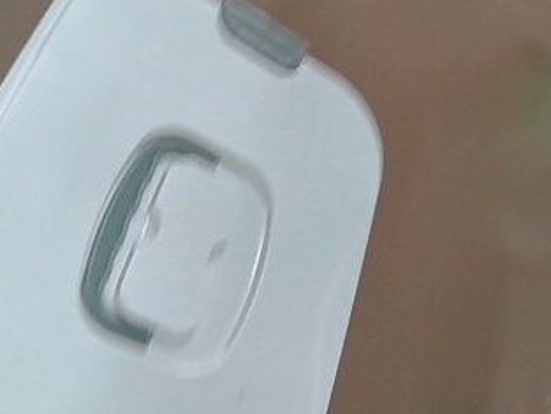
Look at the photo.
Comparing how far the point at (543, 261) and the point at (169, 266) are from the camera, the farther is the point at (543, 261).
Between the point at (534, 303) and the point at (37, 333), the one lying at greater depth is the point at (534, 303).
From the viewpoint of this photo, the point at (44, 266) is 340 millimetres away.
